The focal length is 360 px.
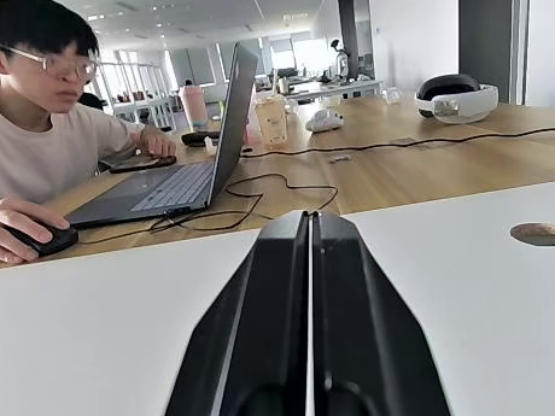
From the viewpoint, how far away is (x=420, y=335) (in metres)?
0.058

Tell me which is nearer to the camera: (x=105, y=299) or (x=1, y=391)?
(x=1, y=391)

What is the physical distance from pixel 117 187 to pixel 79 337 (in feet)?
1.752

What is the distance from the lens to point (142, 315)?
1.044ft

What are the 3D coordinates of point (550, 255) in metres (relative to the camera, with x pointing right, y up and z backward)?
(0.225, -0.039, -0.277)

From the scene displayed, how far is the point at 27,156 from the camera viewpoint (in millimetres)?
817

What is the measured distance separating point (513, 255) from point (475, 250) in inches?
1.15

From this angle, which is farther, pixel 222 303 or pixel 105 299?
pixel 105 299

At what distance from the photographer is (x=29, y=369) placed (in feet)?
0.932

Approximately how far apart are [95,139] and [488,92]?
0.964 metres

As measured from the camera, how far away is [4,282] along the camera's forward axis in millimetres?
444

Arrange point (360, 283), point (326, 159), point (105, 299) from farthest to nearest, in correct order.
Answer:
point (326, 159)
point (105, 299)
point (360, 283)

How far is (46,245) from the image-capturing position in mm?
497

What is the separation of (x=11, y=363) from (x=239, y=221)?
0.853 ft

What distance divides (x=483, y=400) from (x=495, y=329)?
56mm

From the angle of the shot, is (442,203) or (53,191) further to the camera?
(53,191)

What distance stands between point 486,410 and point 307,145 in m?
0.749

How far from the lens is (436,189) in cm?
46.5

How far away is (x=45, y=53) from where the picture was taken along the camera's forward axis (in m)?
0.741

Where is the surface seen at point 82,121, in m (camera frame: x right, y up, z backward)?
(-0.463, 0.210, -0.942)

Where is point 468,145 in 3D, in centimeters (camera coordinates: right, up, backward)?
(35.0, 11.5, -63.2)

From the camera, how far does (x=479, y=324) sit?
0.225 m

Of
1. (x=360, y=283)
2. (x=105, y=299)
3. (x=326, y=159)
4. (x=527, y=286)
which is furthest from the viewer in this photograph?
(x=326, y=159)
